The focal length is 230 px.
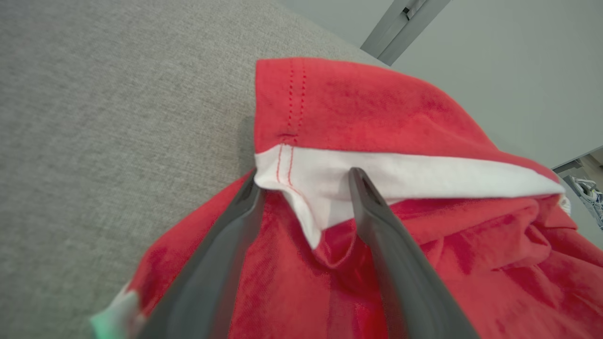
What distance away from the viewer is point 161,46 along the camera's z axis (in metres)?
0.120

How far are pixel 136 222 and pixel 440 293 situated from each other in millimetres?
93

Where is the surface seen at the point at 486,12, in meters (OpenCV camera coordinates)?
(0.395, -0.322, 0.471)

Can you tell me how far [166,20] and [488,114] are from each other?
2.824 feet

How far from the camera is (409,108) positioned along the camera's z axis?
10.5 centimetres

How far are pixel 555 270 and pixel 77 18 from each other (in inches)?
12.36

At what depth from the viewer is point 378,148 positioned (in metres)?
0.101

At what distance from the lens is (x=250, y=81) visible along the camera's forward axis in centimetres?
13.6

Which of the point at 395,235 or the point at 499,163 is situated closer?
the point at 395,235

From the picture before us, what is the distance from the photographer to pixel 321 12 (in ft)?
1.624

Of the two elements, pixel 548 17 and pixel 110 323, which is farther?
pixel 548 17

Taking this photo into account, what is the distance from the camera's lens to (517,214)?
117mm

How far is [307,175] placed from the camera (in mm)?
98

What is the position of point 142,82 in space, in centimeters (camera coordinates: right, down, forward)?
(-7.3, -3.7, 10.4)

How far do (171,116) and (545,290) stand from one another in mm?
239

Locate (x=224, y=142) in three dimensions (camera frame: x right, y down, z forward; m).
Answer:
(-0.036, -0.009, 0.107)

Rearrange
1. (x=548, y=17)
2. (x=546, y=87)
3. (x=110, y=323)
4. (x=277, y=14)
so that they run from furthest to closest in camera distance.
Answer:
(x=546, y=87), (x=548, y=17), (x=277, y=14), (x=110, y=323)

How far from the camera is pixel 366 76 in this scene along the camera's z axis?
9.5cm

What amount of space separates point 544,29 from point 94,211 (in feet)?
2.654

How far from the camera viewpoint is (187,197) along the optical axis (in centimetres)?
8.8

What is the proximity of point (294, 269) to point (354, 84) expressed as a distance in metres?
0.077

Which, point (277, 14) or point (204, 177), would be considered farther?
point (277, 14)

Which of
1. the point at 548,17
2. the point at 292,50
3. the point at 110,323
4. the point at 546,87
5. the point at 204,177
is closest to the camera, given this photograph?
the point at 110,323
